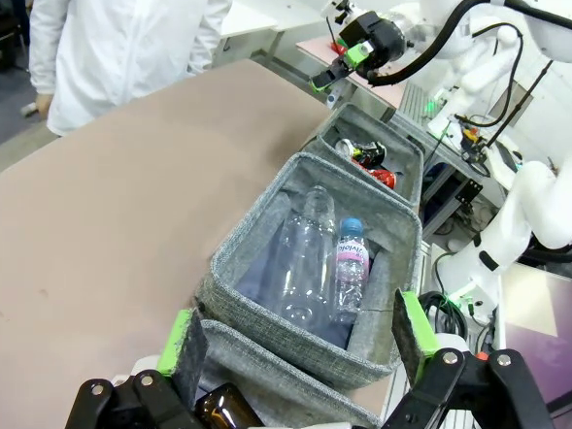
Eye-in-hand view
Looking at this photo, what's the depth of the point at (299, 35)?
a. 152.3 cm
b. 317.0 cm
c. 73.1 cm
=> b.
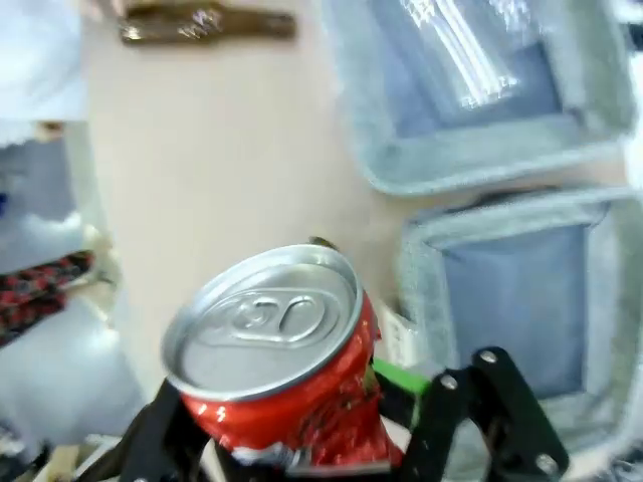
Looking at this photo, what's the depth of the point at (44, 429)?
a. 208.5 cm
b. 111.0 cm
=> a.
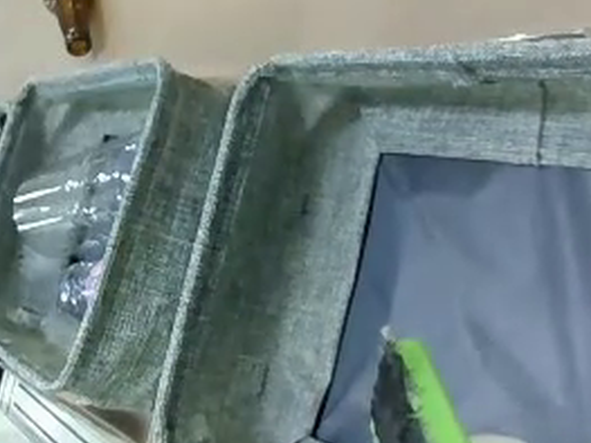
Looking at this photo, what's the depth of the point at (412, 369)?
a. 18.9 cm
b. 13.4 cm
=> b.
